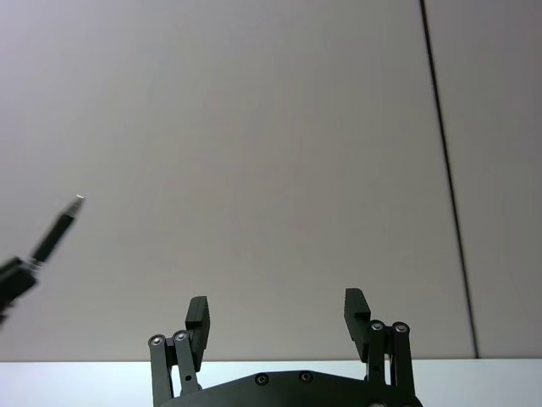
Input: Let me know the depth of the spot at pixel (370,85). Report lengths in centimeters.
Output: about 31.2 cm
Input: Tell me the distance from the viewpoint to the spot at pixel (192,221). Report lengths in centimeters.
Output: about 43.8 cm
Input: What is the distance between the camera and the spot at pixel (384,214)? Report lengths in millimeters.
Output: about 353 mm
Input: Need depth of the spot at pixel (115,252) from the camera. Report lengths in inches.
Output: about 20.0 in
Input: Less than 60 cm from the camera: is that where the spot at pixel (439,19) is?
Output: yes
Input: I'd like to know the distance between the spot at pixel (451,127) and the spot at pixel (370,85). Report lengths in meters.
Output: about 0.084 m
